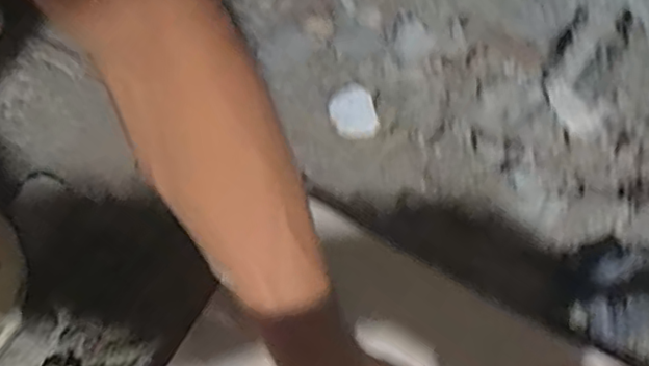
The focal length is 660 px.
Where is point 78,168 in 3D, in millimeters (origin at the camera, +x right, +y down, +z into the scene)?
(-215, -12, 573)

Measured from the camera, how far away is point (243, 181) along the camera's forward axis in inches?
13.77

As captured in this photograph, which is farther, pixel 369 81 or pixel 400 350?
pixel 369 81

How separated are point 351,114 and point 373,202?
0.278 ft

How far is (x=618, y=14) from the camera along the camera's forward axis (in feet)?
1.73

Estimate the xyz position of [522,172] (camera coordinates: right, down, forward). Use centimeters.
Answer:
(17.2, -1.0, 57.0)

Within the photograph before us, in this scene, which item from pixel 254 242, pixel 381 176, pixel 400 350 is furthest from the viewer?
pixel 381 176

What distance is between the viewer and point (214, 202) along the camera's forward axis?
35.7cm

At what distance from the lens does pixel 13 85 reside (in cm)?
57.3

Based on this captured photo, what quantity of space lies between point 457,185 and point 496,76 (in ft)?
0.41

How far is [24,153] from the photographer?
0.57 m

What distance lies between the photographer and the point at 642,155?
0.58m

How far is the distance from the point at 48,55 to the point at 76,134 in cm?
7.5

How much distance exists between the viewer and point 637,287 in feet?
1.73

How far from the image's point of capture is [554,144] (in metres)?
0.59

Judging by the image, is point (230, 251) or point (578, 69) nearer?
point (230, 251)

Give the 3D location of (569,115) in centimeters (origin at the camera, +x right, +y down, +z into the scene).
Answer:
(22.3, -6.1, 59.6)

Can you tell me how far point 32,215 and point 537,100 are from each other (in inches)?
17.94

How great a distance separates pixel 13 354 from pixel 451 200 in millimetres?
367

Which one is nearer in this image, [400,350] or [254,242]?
[254,242]

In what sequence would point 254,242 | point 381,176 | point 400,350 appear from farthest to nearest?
point 381,176
point 400,350
point 254,242

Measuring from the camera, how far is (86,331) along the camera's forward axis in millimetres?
504

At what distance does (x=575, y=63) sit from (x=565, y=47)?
2.0 centimetres
